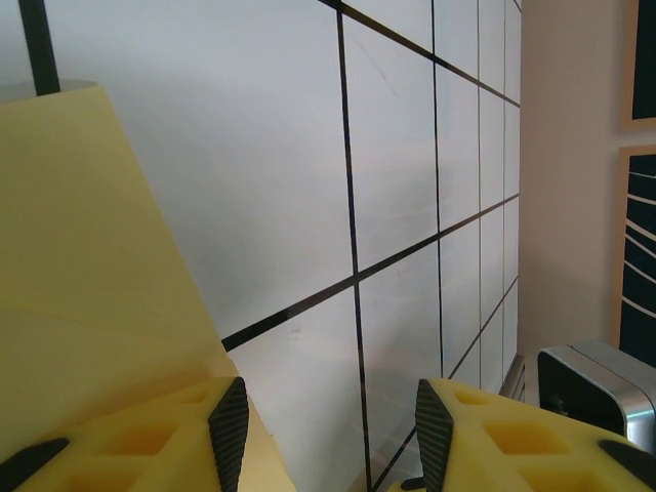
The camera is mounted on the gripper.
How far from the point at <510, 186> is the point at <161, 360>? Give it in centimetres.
They're about 43.1 centimetres apart.
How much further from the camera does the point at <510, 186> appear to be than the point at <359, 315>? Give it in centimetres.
That's about 27.1 centimetres.
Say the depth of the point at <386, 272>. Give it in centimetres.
Roughly 18.5 centimetres.
